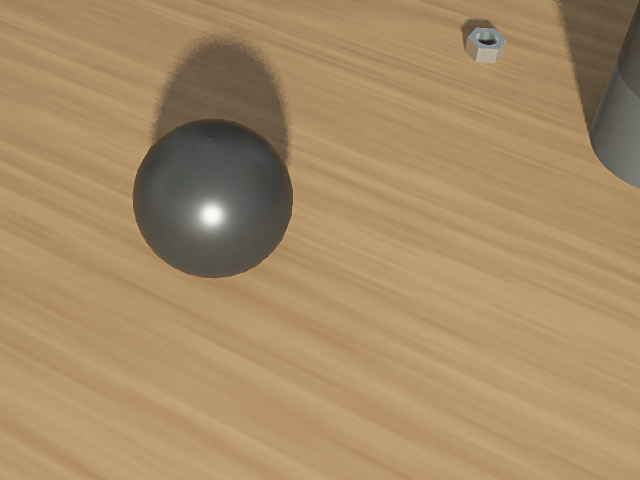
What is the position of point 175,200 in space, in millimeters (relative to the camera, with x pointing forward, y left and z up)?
(272, 47, 13)

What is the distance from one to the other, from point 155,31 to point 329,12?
0.087m

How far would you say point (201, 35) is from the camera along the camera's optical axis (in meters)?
0.405

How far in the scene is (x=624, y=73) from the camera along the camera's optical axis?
330mm

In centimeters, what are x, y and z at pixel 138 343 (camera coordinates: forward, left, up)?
(29.2, 6.3, -3.6)

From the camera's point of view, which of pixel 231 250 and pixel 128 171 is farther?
pixel 128 171

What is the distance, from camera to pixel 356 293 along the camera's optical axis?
12.17 inches

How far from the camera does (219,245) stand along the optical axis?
0.276 meters

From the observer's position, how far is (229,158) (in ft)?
0.899

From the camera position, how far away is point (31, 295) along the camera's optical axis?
11.94 inches

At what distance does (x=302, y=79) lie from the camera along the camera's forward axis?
1.268ft

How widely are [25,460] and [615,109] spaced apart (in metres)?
0.258

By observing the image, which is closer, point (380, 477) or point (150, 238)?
point (380, 477)

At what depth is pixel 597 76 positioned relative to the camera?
0.396 meters

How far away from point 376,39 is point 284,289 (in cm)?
15.8

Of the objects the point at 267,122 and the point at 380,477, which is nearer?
the point at 380,477

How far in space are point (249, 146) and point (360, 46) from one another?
0.476 ft
